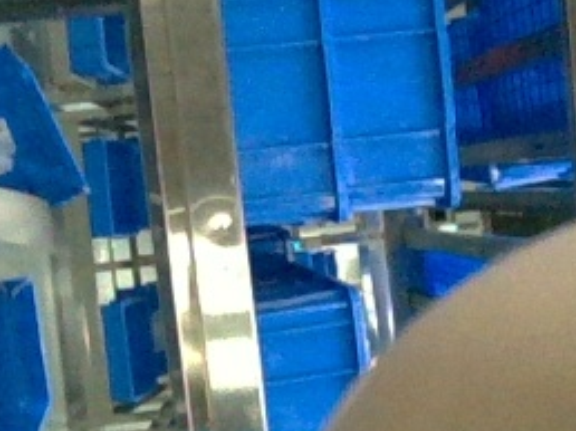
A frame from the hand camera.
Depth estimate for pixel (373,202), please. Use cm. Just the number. 127.7
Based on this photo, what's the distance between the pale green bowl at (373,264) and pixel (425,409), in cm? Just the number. pale green bowl not found
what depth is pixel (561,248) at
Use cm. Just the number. 7.3
